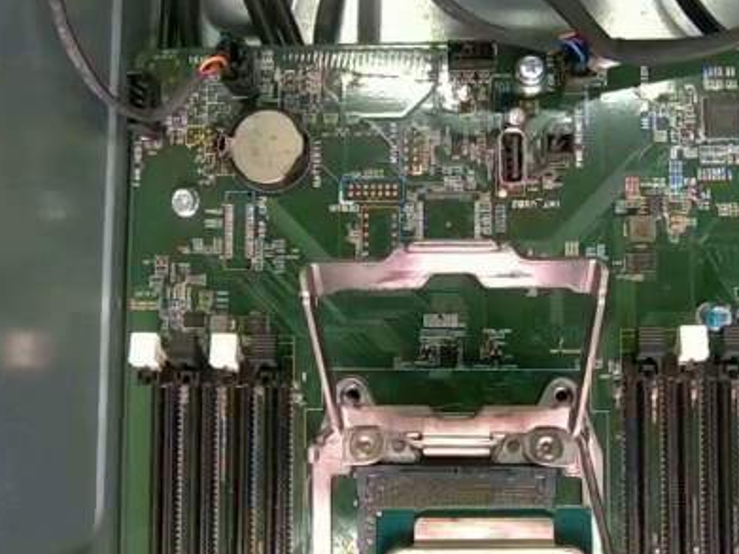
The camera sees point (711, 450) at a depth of 18.3 centimetres.
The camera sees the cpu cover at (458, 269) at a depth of 19.7 centimetres.
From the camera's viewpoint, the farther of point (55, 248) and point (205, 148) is point (205, 148).
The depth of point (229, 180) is 20.9 centimetres.
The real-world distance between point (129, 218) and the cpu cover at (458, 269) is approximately 9.2 centimetres.
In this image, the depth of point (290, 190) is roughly 20.7 centimetres.
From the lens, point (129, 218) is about 21.2 centimetres away.
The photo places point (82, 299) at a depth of 19.4 centimetres.
